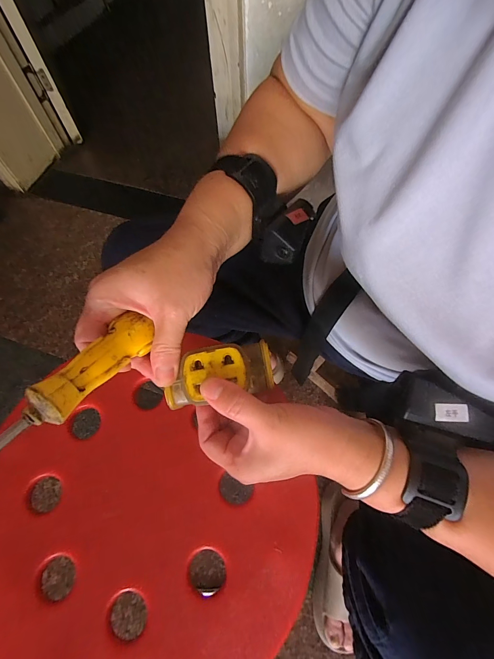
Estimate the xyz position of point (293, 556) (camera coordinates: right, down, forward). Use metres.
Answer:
(0.037, 0.182, 0.245)

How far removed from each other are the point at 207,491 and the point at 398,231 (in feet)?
0.841

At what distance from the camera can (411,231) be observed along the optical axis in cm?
18.9

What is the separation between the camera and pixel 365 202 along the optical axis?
19.9cm

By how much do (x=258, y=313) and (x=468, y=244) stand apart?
0.289 meters

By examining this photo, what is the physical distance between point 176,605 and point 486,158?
1.176ft

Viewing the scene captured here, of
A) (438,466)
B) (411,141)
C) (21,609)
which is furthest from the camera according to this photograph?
(21,609)

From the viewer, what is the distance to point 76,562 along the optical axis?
25.2cm

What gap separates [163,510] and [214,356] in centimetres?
15.7

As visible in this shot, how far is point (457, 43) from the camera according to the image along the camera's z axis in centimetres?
14.5

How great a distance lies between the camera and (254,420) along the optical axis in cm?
19.7

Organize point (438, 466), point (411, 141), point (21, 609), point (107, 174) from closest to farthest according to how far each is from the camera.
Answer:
point (411, 141) → point (438, 466) → point (21, 609) → point (107, 174)

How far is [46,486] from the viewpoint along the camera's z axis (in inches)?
10.90

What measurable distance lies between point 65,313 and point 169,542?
770mm

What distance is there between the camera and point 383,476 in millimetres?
199

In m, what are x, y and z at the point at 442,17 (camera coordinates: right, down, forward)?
(0.091, -0.145, 0.142)

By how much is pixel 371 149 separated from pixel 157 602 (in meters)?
0.358

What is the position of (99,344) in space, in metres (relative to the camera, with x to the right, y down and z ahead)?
(-0.095, 0.010, 0.196)

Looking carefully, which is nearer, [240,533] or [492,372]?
[492,372]

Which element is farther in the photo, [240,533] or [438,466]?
[240,533]

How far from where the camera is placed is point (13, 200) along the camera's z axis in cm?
101.3

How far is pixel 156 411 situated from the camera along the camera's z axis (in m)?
0.302
